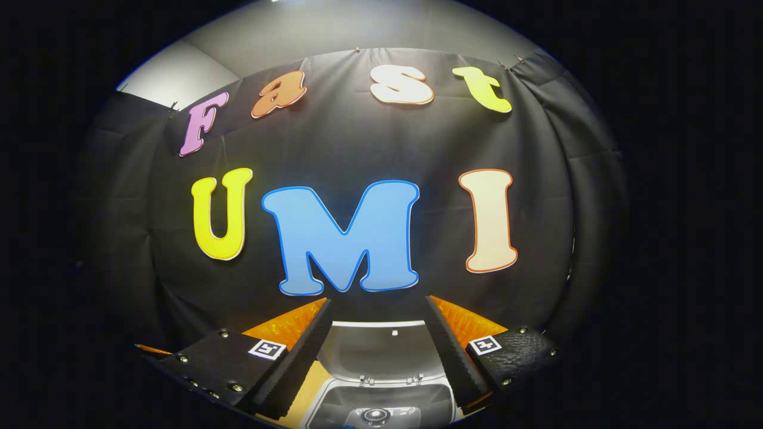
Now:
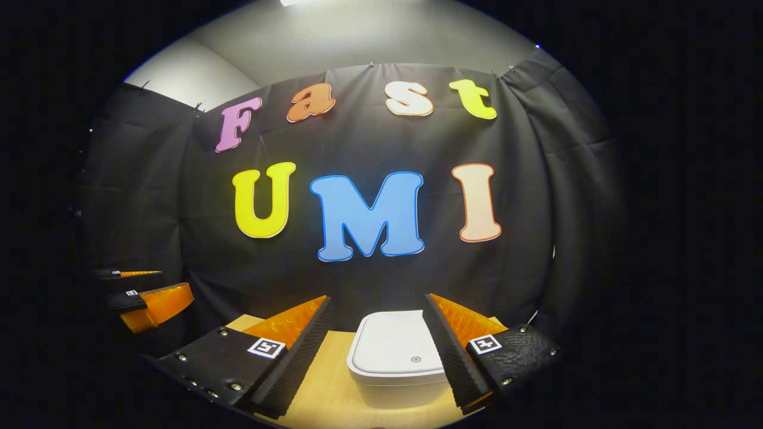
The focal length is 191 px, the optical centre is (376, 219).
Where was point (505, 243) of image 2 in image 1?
[519, 271]
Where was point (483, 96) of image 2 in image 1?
[493, 86]
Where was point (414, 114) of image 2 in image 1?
[408, 102]
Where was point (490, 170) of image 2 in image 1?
[508, 178]
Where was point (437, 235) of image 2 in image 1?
[436, 264]
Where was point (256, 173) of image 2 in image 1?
[213, 181]
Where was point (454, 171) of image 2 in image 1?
[462, 179]
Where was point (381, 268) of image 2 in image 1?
[359, 307]
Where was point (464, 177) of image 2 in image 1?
[474, 187]
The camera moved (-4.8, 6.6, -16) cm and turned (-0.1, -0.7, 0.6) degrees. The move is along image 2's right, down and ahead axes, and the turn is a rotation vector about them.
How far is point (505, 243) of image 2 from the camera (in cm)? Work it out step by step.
Match in image 1: (519, 271)
Lens distortion: too large to triangulate
Depth by eye ≈ 57.3 cm
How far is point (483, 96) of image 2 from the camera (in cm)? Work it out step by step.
Match in image 1: (493, 86)
Lens distortion: too large to triangulate
Depth by eye ≈ 58.0 cm
